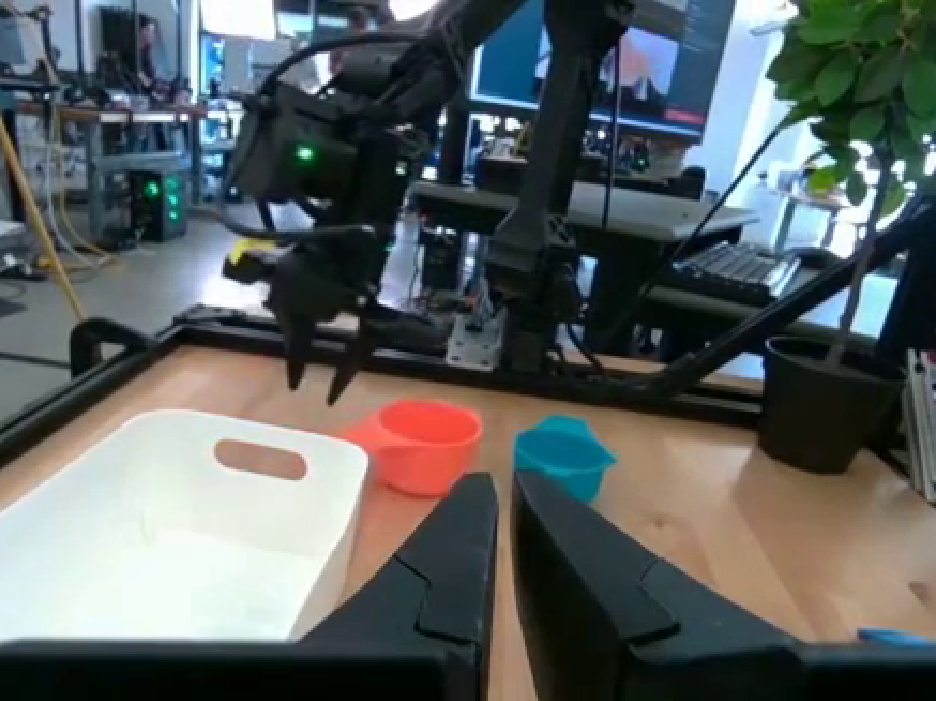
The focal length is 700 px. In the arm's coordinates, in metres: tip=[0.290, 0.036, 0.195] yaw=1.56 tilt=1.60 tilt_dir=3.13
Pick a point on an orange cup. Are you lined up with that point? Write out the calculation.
Orange cup: pixel (414, 461)
Going straight down, the gripper lands: below the picture
Gap right in the picture ≈ -0.012 m
Gap up in the picture ≈ 0.358 m
Picture right, in the arm's axes = (cos(yaw), sin(yaw)) = (cos(1.56), sin(1.56)) = (0.011, 1.000)
Picture up, in the arm's axes = (-sin(yaw), cos(yaw)) = (-1.000, 0.011)
Move = gap right × picture right + gap up × picture up = -0.012 × (0.011, 1.000) + 0.358 × (-1.000, 0.011) = (-0.358, -0.008) m
Target = tip + move = (0.290, 0.036) + (-0.358, -0.008) = (-0.068, 0.028) m
Length of the move = √((-0.358)² + (-0.008)²) = 0.358 m
Lined up (within 0.02 m)? 0.358 ≥ 0.02, so no
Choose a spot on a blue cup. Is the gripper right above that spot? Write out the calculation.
Blue cup: pixel (562, 451)
Going straight down, the gripper lands: below the picture
Gap right in the picture ≈ 0.101 m
Gap up in the picture ≈ 0.394 m
Picture right, in the arm's axes = (cos(yaw), sin(yaw)) = (cos(1.56), sin(1.56)) = (0.011, 1.000)
Picture up, in the arm's axes = (-sin(yaw), cos(yaw)) = (-1.000, 0.011)
Move = gap right × picture right + gap up × picture up = 0.101 × (0.011, 1.000) + 0.394 × (-1.000, 0.011) = (-0.393, 0.105) m
Target = tip + move = (0.290, 0.036) + (-0.393, 0.105) = (-0.103, 0.141) m
Length of the move = √((-0.393)² + 0.105²) = 0.407 m
Lined up (within 0.02 m)? 0.407 ≥ 0.02, so no
